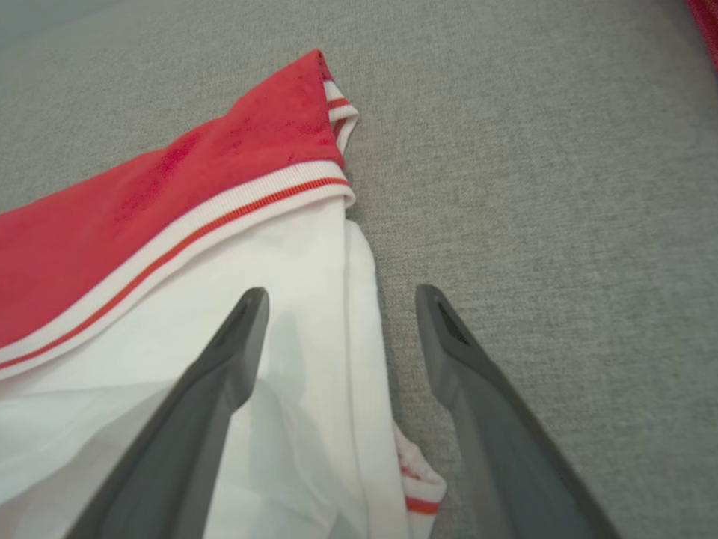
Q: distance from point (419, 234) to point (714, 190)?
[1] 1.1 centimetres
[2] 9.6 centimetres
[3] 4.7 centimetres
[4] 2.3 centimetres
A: 2
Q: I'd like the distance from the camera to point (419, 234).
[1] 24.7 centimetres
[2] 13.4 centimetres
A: 2
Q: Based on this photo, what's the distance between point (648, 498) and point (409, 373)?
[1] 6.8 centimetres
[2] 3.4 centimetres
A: 1
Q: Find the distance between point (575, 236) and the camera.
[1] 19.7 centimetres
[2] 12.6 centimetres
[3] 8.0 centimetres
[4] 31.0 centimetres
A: 2
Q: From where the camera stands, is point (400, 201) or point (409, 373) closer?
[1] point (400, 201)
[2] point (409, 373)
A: 2
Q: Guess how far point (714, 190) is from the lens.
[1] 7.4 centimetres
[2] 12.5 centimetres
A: 2
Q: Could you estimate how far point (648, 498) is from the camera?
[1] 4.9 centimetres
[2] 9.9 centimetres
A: 2
